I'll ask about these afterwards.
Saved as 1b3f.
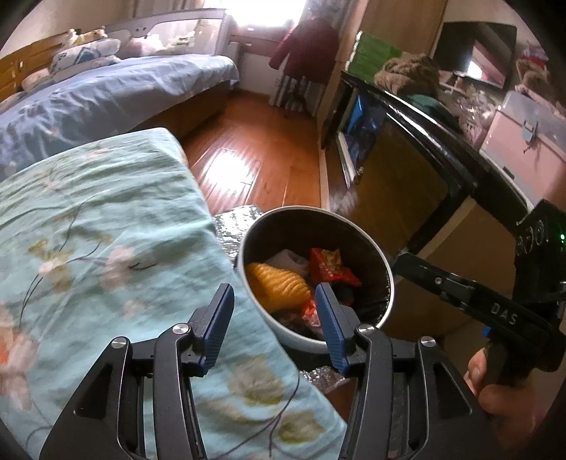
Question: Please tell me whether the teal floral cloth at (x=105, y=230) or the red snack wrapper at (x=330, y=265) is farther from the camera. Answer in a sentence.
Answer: In terms of distance to the camera, between the teal floral cloth at (x=105, y=230) and the red snack wrapper at (x=330, y=265) the larger belongs to the red snack wrapper.

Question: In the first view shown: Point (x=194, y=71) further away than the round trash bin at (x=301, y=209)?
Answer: yep

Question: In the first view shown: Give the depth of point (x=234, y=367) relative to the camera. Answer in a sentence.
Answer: Measured from the camera, point (x=234, y=367) is 5.0 in away.

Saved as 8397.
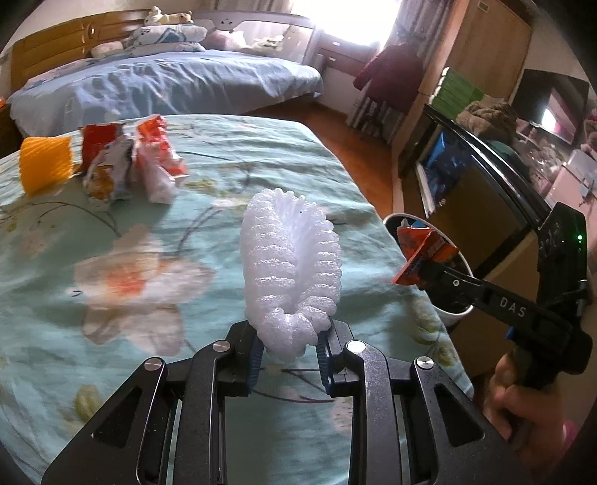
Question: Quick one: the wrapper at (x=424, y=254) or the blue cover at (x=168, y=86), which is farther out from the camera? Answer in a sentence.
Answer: Measured from the camera, the farther of the blue cover at (x=168, y=86) and the wrapper at (x=424, y=254) is the blue cover.

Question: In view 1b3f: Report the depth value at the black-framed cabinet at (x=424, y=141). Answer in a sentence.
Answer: The depth at the black-framed cabinet at (x=424, y=141) is 12.1 in.

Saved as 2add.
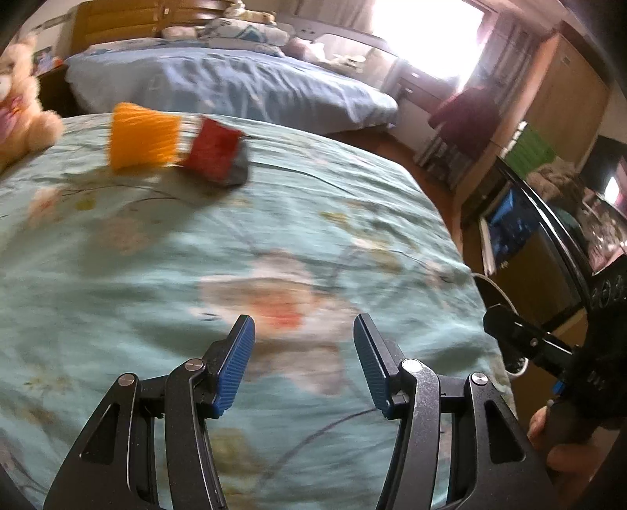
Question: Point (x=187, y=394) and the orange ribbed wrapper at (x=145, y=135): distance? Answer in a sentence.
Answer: Point (x=187, y=394) and the orange ribbed wrapper at (x=145, y=135) sit about 8.4 in from each other.

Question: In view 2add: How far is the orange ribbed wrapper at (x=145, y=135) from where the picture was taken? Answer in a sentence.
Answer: Looking through the camera, the orange ribbed wrapper at (x=145, y=135) is about 6.5 in away.

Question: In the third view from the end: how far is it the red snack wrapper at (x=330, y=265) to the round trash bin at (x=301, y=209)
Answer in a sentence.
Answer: The straight-line distance between the red snack wrapper at (x=330, y=265) and the round trash bin at (x=301, y=209) is 3.6 in.

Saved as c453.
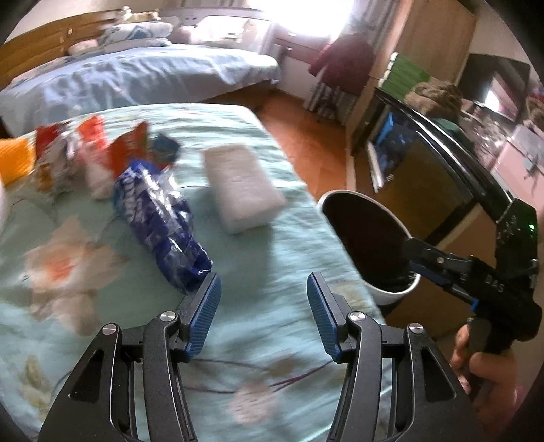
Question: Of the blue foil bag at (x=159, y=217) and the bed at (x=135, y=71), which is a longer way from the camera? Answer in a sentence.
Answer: Measured from the camera, the farther of the blue foil bag at (x=159, y=217) and the bed at (x=135, y=71) is the bed.

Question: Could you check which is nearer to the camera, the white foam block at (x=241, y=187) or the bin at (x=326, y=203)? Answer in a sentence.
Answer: Of the white foam block at (x=241, y=187) and the bin at (x=326, y=203), nearest the camera position is the white foam block.

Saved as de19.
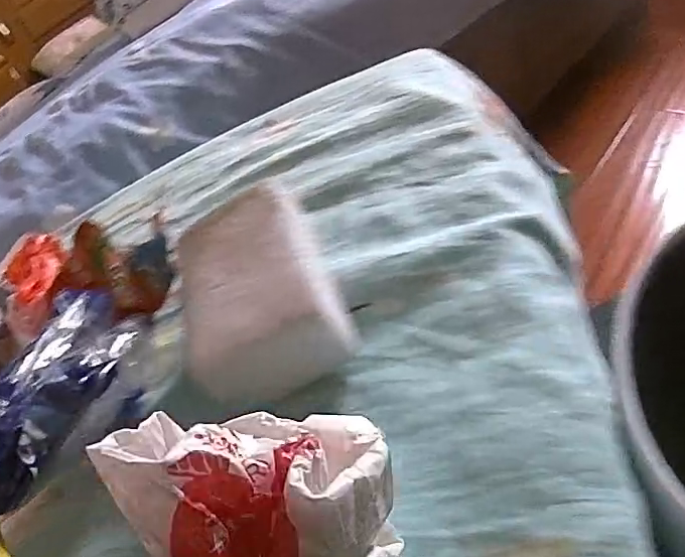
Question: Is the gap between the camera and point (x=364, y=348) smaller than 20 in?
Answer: yep

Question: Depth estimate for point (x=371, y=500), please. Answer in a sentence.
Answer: Judging by eye, point (x=371, y=500) is 4.1 in from the camera.

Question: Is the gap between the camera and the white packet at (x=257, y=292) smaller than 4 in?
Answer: nope

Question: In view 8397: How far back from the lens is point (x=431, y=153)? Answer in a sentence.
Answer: Point (x=431, y=153) sits 37.5 in from the camera.

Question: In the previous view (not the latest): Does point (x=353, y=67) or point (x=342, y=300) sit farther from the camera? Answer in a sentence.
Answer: In terms of distance to the camera, between point (x=353, y=67) and point (x=342, y=300) the larger belongs to point (x=353, y=67).

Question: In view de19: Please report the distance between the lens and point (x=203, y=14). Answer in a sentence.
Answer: Point (x=203, y=14) lies at roughly 30.8 in from the camera.

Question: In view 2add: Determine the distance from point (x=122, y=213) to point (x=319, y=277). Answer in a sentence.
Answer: The distance of point (x=122, y=213) from point (x=319, y=277) is about 6.7 in.

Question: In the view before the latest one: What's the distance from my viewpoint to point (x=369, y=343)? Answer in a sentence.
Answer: Seen from the camera, point (x=369, y=343) lies at a depth of 2.3 in.

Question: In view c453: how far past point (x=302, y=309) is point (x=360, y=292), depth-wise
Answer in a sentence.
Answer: With point (x=302, y=309) set to zero depth, point (x=360, y=292) sits at 0.9 in.

